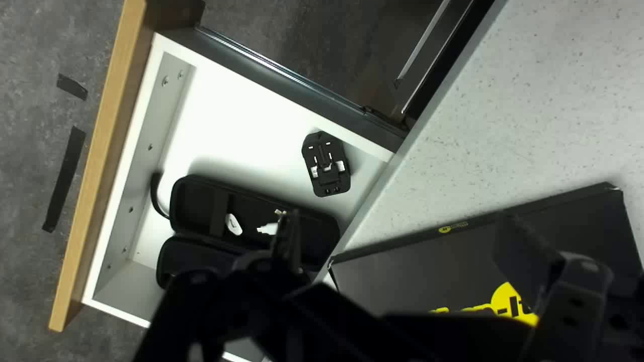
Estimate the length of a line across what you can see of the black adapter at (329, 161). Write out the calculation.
Actual size ≈ 5.3 cm
Opposite edges: (307, 168), (347, 157)
Apparent size = √((347 - 307)² + (168 - 157)²) = 41 px
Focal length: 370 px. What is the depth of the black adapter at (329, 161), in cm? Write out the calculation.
Depth = focal length × actual size / apparent size = 370 × 5.3 / 41 = 47.8 cm
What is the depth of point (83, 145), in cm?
130.9
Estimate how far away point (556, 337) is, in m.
0.078
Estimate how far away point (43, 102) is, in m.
1.255
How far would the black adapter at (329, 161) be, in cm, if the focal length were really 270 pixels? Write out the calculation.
Depth = focal length × actual size / apparent size = 270 × 5.3 / 41 = 34.9 cm
